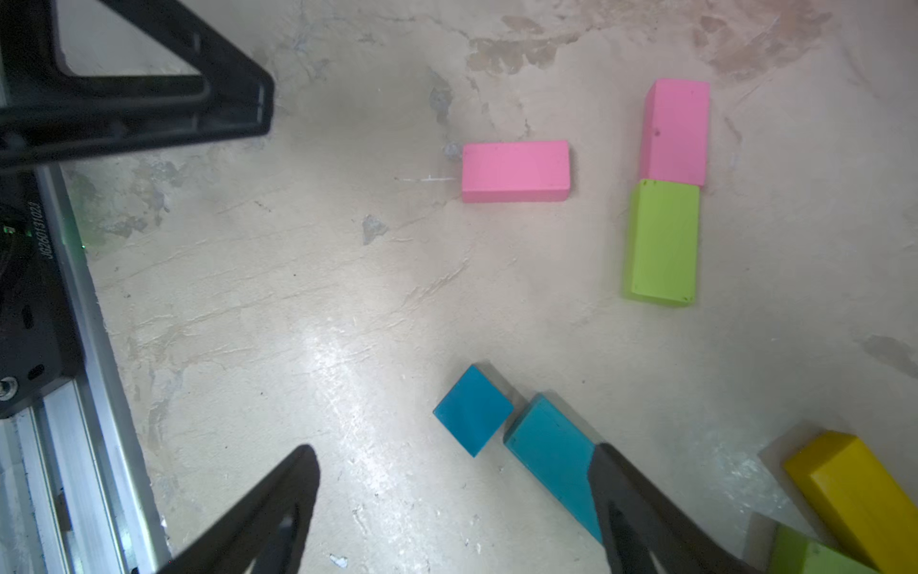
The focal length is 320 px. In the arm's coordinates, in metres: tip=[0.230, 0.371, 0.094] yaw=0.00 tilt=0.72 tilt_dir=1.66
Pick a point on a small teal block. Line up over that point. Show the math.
Small teal block: at (550, 445)
Spot straight below the gripper: (465, 431)
Gap right in the picture ≈ 0.041 m
Gap up in the picture ≈ -0.006 m
Picture right, in the arm's axes = (cos(yaw), sin(yaw)) = (cos(0.00), sin(0.00)) = (1.000, 0.000)
Picture up, in the arm's axes = (-sin(yaw), cos(yaw)) = (0.000, 1.000)
Move = gap right × picture right + gap up × picture up = 0.041 × (1.000, 0.000) + (-0.006) × (0.000, 1.000) = (0.041, -0.006) m
Target = tip + move = (0.230, 0.371) + (0.041, -0.006) = (0.271, 0.365) m
Distance to move = √(0.041² + (-0.006)²) = 0.041 m
Lined up to begin with (within 0.02 m)? 0.041 ≥ 0.02, so no
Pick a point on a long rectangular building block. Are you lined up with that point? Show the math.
Long rectangular building block: at (661, 258)
Spot straight below the gripper: (465, 431)
Gap right in the picture ≈ 0.101 m
Gap up in the picture ≈ 0.080 m
Picture right, in the arm's axes = (cos(yaw), sin(yaw)) = (cos(0.00), sin(0.00)) = (1.000, 0.000)
Picture up, in the arm's axes = (-sin(yaw), cos(yaw)) = (0.000, 1.000)
Move = gap right × picture right + gap up × picture up = 0.101 × (1.000, 0.000) + 0.080 × (0.000, 1.000) = (0.101, 0.080) m
Target = tip + move = (0.230, 0.371) + (0.101, 0.080) = (0.331, 0.451) m
Distance to move = √(0.101² + 0.080²) = 0.129 m
Lined up (within 0.02 m)? 0.129 ≥ 0.02, so no
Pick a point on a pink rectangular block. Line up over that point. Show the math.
Pink rectangular block: at (521, 170)
Spot straight below the gripper: (465, 431)
Gap right in the picture ≈ 0.031 m
Gap up in the picture ≈ 0.130 m
Picture right, in the arm's axes = (cos(yaw), sin(yaw)) = (cos(0.00), sin(0.00)) = (1.000, 0.000)
Picture up, in the arm's axes = (-sin(yaw), cos(yaw)) = (0.000, 1.000)
Move = gap right × picture right + gap up × picture up = 0.031 × (1.000, 0.000) + 0.130 × (0.000, 1.000) = (0.031, 0.130) m
Target = tip + move = (0.230, 0.371) + (0.031, 0.130) = (0.261, 0.501) m
Distance to move = √(0.031² + 0.130²) = 0.134 m
Lined up to begin with (within 0.02 m)? 0.134 ≥ 0.02, so no
